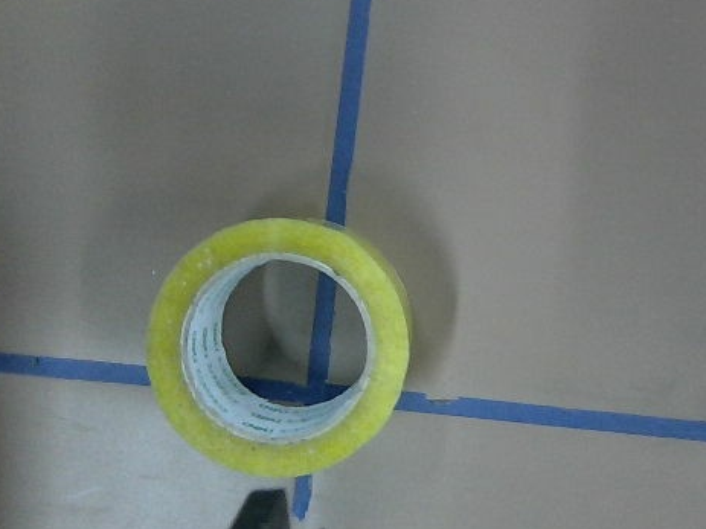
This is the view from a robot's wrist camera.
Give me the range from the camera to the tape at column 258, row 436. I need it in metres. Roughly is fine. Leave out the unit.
0.30

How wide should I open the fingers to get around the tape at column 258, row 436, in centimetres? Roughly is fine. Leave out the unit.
11

